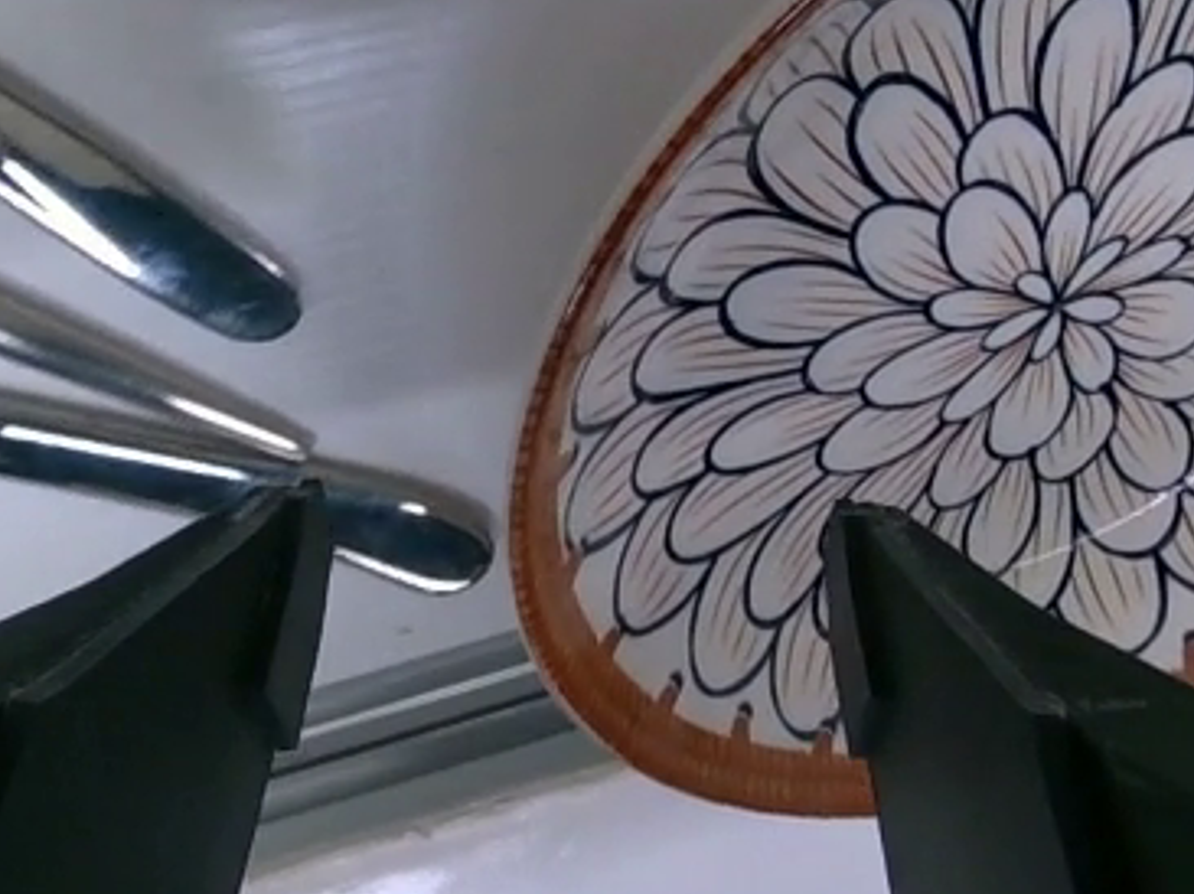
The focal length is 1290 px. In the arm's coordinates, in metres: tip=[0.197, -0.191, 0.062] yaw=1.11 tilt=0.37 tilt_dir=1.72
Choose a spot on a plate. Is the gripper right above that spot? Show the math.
Plate: at (1176, 230)
Spot straight below the gripper: (527, 418)
Gap right in the picture ~ 0.119 m
Gap up in the picture ~ -0.009 m (as if seen from straight overhead; perspective puts the point's pixel above the landing spot)
Picture right, in the arm's axes = (cos(yaw), sin(yaw)) = (cos(1.11), sin(1.11)) = (0.445, 0.896)
Picture up, in the arm's axes = (-sin(yaw), cos(yaw)) = (-0.896, 0.445)
Move = gap right * picture right + gap up * picture up = 0.119 * (0.445, 0.896) + (-0.009) * (-0.896, 0.445) = (0.061, 0.103) m
Goal = tip + move = (0.197, -0.191) + (0.061, 0.103) = (0.258, -0.088) m
Length of the move = sqrt(0.061**2 + 0.103**2) = 0.120 m
Lined up (within 0.02 m)? 0.120 >= 0.02, so no
